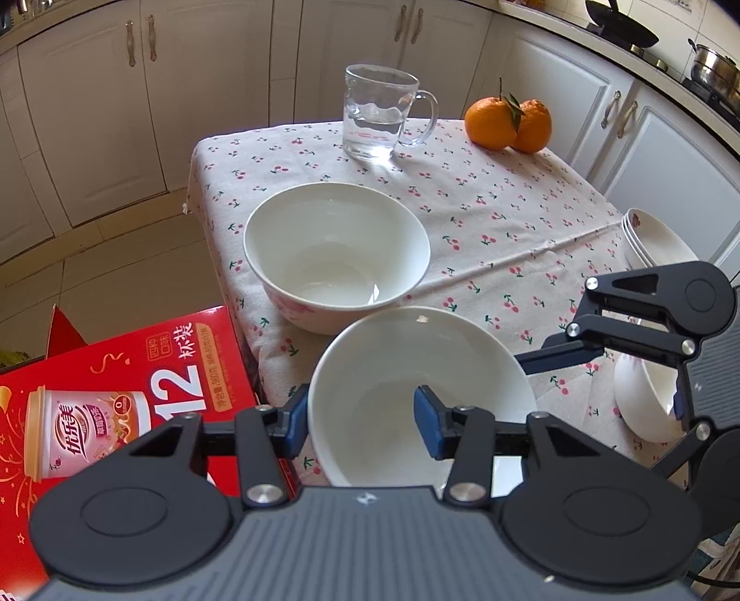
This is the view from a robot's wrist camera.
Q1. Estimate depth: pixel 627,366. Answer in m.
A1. 0.202m

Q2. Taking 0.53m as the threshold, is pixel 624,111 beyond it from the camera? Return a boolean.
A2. True

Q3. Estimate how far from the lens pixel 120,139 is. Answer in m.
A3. 0.733m

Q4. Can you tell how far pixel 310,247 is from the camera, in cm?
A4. 24.0cm

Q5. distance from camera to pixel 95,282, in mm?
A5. 855mm

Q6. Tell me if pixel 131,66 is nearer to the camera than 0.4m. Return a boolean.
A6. False

